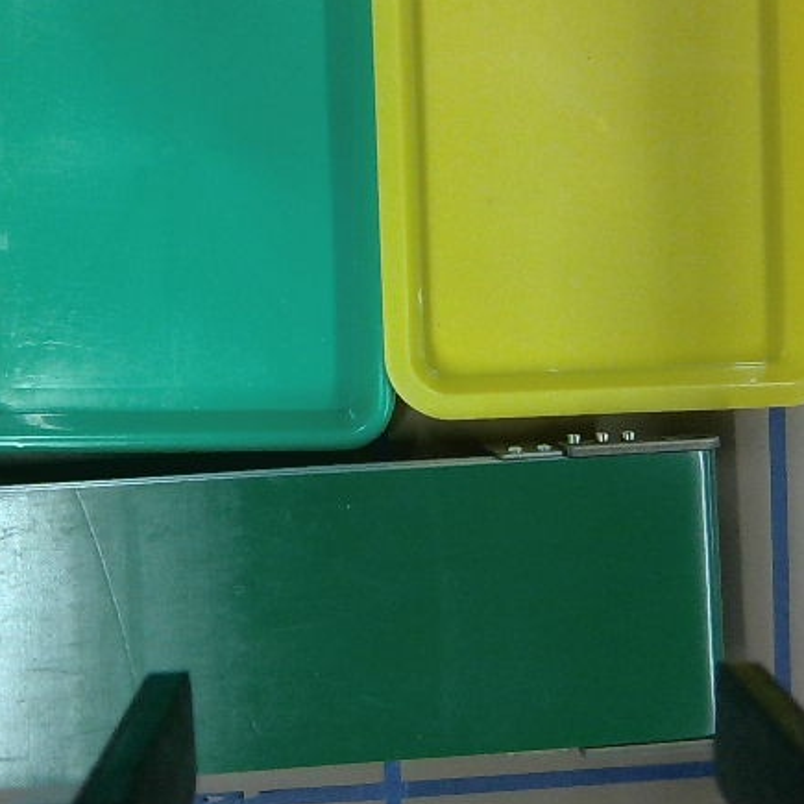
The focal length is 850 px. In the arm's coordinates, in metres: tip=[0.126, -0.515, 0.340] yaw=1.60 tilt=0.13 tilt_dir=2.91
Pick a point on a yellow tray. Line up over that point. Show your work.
Yellow tray: pixel (612, 109)
Going straight down, the gripper lands at: (392, 509)
Offset right in the image ≈ 0.135 m
Offset up in the image ≈ 0.224 m
Image right, in the arm's axes = (cos(yaw), sin(yaw)) = (cos(1.60), sin(1.60)) = (-0.029, 1.000)
Image up, in the arm's axes = (-sin(yaw), cos(yaw)) = (-1.000, -0.029)
Move = offset right · image right + offset up · image up = 0.135 · (-0.029, 1.000) + 0.224 · (-1.000, -0.029) = (-0.228, 0.129) m
Target = tip + move = (0.126, -0.515) + (-0.228, 0.129) = (-0.102, -0.386) m
Distance to move = √((-0.228)² + 0.129²) = 0.262 m
Lined up before moving (within 0.02 m)? 0.262 ≥ 0.02, so no
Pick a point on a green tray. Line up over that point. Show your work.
Green tray: pixel (156, 274)
Going straight down, the gripper lands at: (392, 509)
Offset right in the image ≈ -0.132 m
Offset up in the image ≈ 0.129 m
Image right, in the arm's axes = (cos(yaw), sin(yaw)) = (cos(1.60), sin(1.60)) = (-0.029, 1.000)
Image up, in the arm's axes = (-sin(yaw), cos(yaw)) = (-1.000, -0.029)
Move = offset right · image right + offset up · image up = -0.132 · (-0.029, 1.000) + 0.129 · (-1.000, -0.029) = (-0.125, -0.136) m
Target = tip + move = (0.126, -0.515) + (-0.125, -0.136) = (0.001, -0.651) m
Distance to move = √((-0.125)² + (-0.136)²) = 0.185 m
Lined up before moving (within 0.02 m)? 0.185 ≥ 0.02, so no
